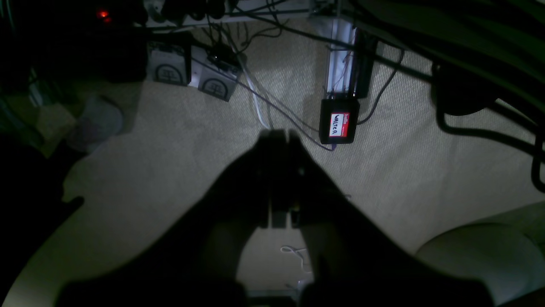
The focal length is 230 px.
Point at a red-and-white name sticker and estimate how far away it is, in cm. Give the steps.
Pixel: (339, 124)
Edge pixels: (337, 137), (340, 112)
Size in the image = √((340 - 337)² + (137 - 112)²) = 25 px
Physical size ≈ 5.8 cm
Depth = focal length · physical size / size in the image = 230 · 5.8 / 25 = 53.4 cm
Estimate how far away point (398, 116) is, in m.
0.640
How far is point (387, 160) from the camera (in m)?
0.725
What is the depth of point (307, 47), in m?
0.537
